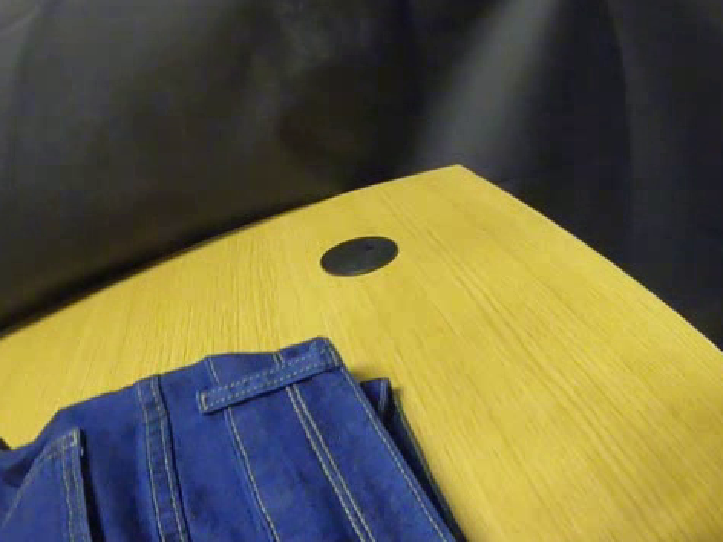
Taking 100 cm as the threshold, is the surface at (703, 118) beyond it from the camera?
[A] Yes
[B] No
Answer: B
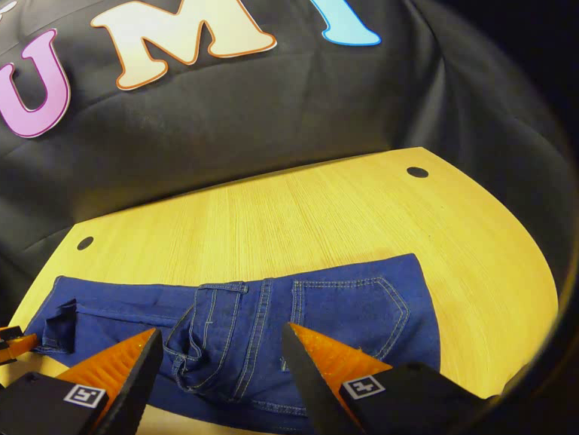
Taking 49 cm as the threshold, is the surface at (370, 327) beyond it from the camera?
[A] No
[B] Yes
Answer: A
